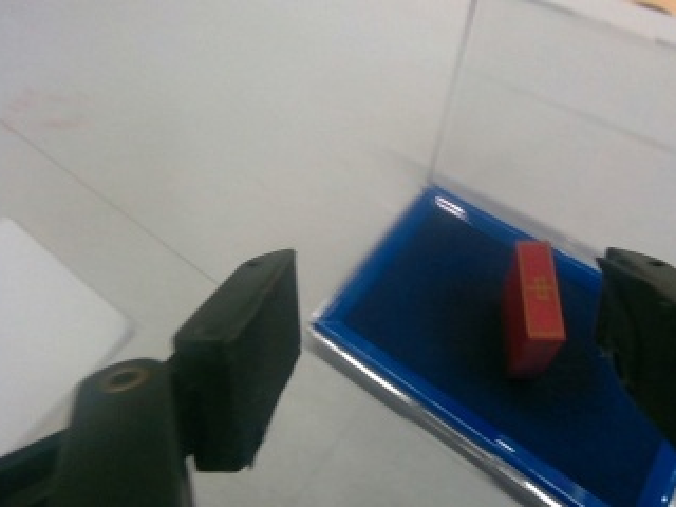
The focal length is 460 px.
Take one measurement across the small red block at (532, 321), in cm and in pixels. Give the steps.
Actual span ≈ 4.5 cm
Edge pixels: (525, 241), (538, 373)
Span in pixels = √((538 - 525)² + (373 - 241)²) = 133 px
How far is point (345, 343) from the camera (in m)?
0.173
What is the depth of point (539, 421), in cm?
15.6
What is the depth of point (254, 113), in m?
0.263
